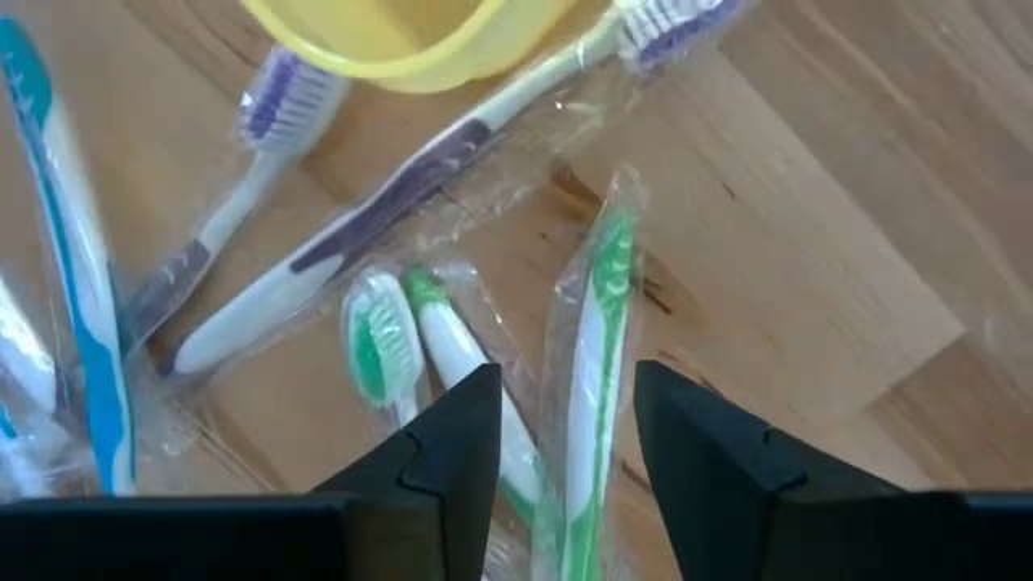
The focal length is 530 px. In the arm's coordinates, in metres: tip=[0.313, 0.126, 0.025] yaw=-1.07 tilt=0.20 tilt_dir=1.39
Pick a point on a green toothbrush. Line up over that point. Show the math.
Green toothbrush: pixel (601, 349)
Going straight down, the gripper lands at: (585, 339)
Offset right in the image: about 0.004 m
Offset up in the image: about -0.002 m
Image right, in the arm's axes = (cos(yaw), sin(yaw)) = (cos(-1.07), sin(-1.07)) = (0.480, -0.877)
Image up, in the arm's axes = (-sin(yaw), cos(yaw)) = (0.877, 0.480)
Move = offset right * image right + offset up * image up = 0.004 * (0.480, -0.877) + (-0.002) * (0.877, 0.480) = (0.000, -0.004) m
Target = tip + move = (0.313, 0.126) + (0.000, -0.004) = (0.313, 0.122) m
Distance to move = sqrt(0.000^2 + (-0.004)^2) = 0.004 m
Lined up before the move (within 0.02 m)? 0.004 < 0.02, so yes
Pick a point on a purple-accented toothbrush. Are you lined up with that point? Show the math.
Purple-accented toothbrush: pixel (404, 204)
Going straight down, the gripper lands at: (585, 339)
Offset right in the image: about -0.046 m
Offset up in the image: about 0.034 m
Image right, in the arm's axes = (cos(yaw), sin(yaw)) = (cos(-1.07), sin(-1.07)) = (0.480, -0.877)
Image up, in the arm's axes = (-sin(yaw), cos(yaw)) = (0.877, 0.480)
Move = offset right * image right + offset up * image up = -0.046 * (0.480, -0.877) + 0.034 * (0.877, 0.480) = (0.008, 0.057) m
Target = tip + move = (0.313, 0.126) + (0.008, 0.057) = (0.321, 0.183) m
Distance to move = sqrt(0.008^2 + 0.057^2) = 0.058 m
Lined up (within 0.02 m)? 0.058 >= 0.02, so no
